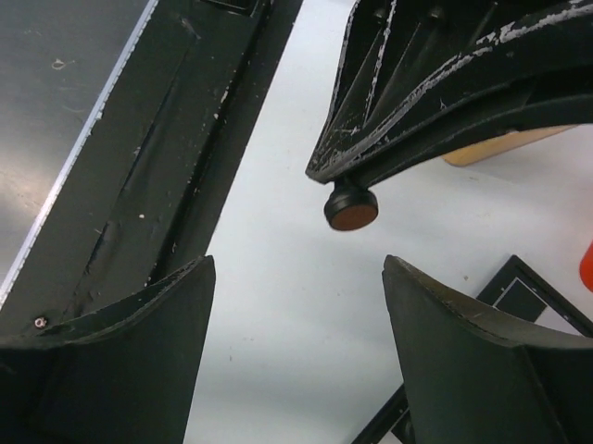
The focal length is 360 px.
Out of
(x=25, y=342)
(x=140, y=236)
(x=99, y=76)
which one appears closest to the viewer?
(x=25, y=342)

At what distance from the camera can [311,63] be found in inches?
16.04

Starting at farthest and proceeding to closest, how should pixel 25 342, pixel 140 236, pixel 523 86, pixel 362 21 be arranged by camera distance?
pixel 140 236 > pixel 362 21 > pixel 523 86 > pixel 25 342

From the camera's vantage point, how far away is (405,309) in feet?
0.391

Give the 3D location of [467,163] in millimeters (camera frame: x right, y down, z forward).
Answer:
(171, -62, 369)

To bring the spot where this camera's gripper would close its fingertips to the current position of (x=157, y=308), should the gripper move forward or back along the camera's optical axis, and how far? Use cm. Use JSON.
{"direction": "back", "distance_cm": 5.8}

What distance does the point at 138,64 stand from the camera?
396mm

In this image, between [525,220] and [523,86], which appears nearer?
[523,86]

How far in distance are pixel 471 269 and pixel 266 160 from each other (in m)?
0.231

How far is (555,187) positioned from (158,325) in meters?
0.418

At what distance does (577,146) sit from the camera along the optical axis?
0.386m

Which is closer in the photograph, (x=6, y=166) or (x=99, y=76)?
(x=6, y=166)

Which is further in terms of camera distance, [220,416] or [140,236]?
[140,236]

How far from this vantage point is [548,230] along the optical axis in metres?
0.362

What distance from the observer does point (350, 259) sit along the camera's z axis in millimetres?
351

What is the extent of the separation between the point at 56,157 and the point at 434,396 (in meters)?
0.413

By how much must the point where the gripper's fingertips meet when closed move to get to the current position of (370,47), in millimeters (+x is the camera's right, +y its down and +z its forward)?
(31, -94, 7)

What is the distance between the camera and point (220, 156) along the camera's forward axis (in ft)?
1.250

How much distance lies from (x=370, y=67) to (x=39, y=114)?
1.269 ft

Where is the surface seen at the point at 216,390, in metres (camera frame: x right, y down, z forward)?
(-0.075, 0.148, 0.320)

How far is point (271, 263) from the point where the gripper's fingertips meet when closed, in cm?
20.3

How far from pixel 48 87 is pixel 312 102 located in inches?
11.30

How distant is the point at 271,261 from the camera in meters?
0.350

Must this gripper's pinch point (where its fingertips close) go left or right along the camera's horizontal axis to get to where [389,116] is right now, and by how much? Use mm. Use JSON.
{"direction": "right", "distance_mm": 35}

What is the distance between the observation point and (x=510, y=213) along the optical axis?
36.6 cm

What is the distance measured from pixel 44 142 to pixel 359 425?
415mm

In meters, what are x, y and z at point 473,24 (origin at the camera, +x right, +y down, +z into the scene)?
(0.056, -0.065, 0.116)
